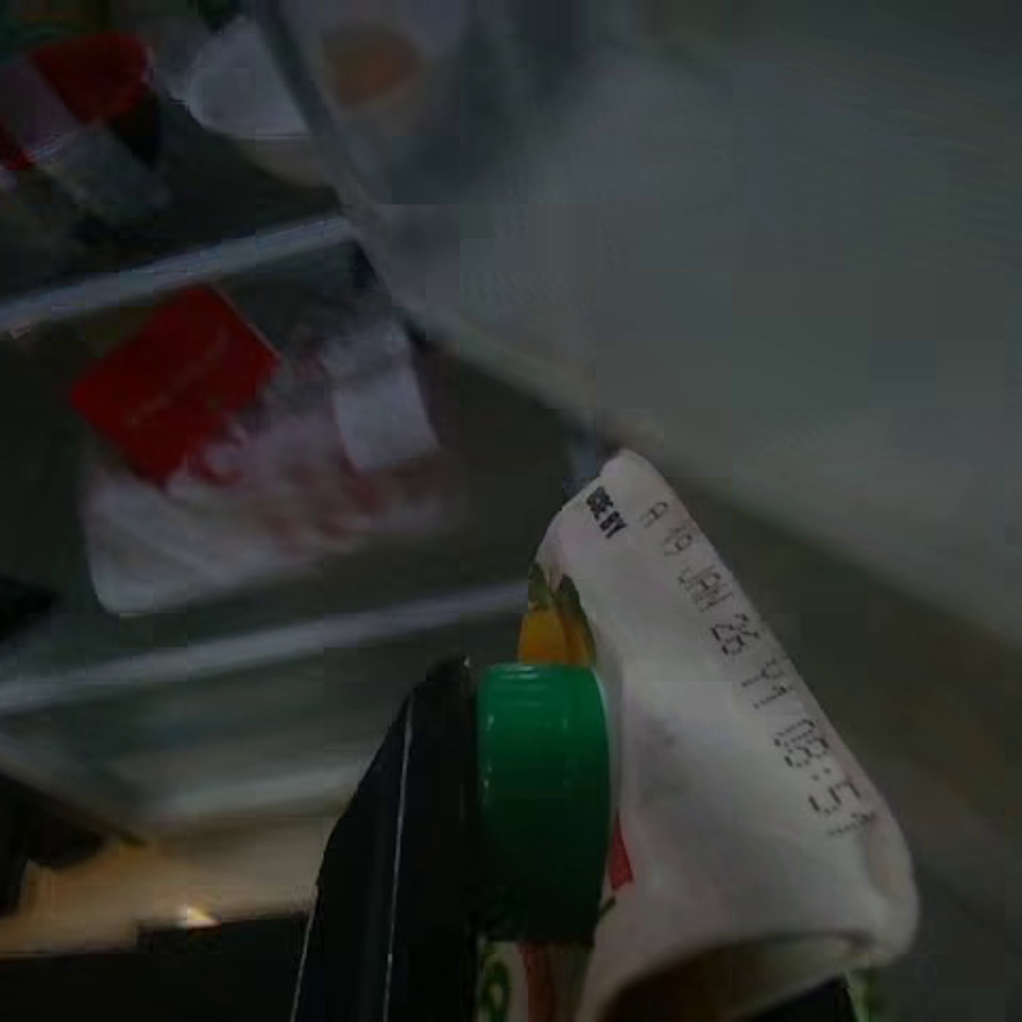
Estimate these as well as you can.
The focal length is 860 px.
Q1. Width of the green cap please. I need it in centimetres.
A1. Around 1.2 cm

Q2. Depth of the green cap from the viewer, in centimetres?
A2. Around 8.0 cm

Q3. Can you estimate how long the green cap is, in centimetres?
A3. Around 2.5 cm

